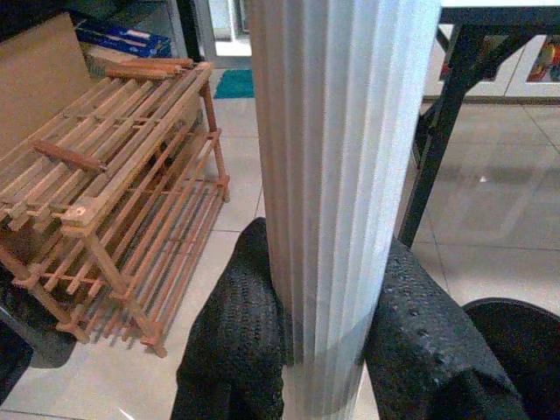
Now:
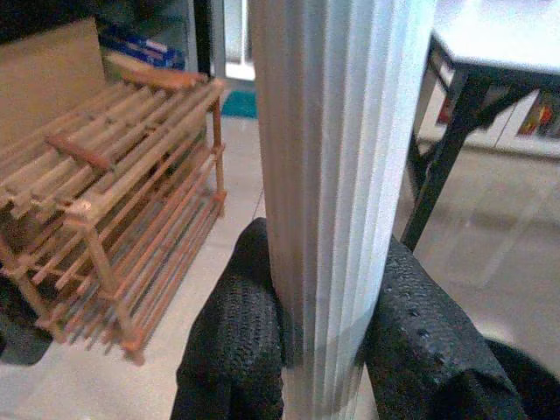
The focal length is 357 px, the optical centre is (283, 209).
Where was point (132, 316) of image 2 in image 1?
[148, 311]
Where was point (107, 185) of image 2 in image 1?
[100, 187]
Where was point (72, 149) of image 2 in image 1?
[62, 154]
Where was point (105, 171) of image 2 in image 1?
[97, 172]
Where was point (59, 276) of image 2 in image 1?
[69, 281]
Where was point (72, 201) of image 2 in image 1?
[67, 208]
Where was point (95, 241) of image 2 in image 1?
[96, 245]
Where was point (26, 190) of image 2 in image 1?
[21, 201]
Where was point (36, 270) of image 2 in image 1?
[47, 278]
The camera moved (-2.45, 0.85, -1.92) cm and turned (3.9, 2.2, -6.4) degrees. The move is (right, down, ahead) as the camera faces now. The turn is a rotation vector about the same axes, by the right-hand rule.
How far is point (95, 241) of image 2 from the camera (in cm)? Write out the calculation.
Same point in image 1: (96, 245)
Lens distortion: small
With the camera's turn undone = (96, 245) rotated by (-3.9, -2.2, 6.4) degrees = (72, 248)
Parallax in x = 72 − 95 = -23 px
Pixels from centre = 72 − 283 = -211 px
Depth = (focal length × move right − pixels from centre × move ahead) ÷ parallax = (357 × (-2.45) − (-211) × (-1.92)) ÷ (-23) = (-874.65 − 405.12) ÷ (-23) = -1279.77 ÷ (-23) = 55.6 cm
